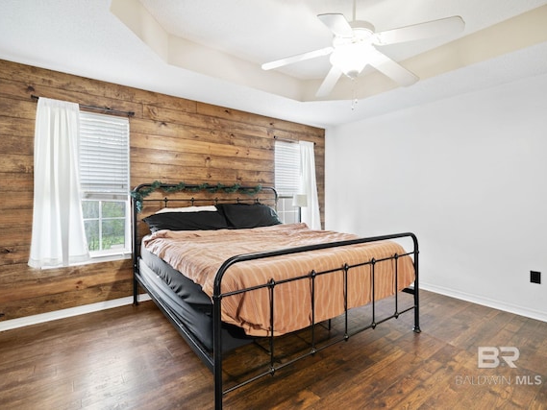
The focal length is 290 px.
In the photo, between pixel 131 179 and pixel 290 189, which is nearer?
pixel 131 179

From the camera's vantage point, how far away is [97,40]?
233cm

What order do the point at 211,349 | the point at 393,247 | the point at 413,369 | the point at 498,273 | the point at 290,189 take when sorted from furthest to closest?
the point at 290,189, the point at 498,273, the point at 393,247, the point at 413,369, the point at 211,349

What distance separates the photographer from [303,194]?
15.2ft

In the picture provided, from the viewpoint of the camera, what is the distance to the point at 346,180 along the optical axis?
5.00 m

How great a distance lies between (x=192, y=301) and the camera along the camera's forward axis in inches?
69.5

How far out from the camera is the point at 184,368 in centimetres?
205

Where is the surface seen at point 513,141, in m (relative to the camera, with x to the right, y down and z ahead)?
(2.56, -0.68, 3.15)

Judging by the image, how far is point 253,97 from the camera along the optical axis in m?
3.64

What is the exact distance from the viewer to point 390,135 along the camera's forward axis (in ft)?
14.2

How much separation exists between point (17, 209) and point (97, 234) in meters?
0.74

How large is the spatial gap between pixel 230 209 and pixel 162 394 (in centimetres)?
223

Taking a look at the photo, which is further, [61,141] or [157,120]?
[157,120]

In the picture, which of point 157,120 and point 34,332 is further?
point 157,120

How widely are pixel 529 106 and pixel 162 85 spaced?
3918 millimetres

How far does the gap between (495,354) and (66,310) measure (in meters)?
3.89

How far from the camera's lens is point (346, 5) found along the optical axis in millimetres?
2340

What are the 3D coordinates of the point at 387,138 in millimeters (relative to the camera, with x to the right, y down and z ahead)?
(1701, -989, 4355)

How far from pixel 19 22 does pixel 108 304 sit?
268 cm

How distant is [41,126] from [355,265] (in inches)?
123

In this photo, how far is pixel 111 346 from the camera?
2350 mm

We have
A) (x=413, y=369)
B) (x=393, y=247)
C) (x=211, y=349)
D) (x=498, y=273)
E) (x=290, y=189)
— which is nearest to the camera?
(x=211, y=349)

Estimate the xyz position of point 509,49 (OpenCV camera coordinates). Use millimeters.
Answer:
(2040, -1346, 2550)
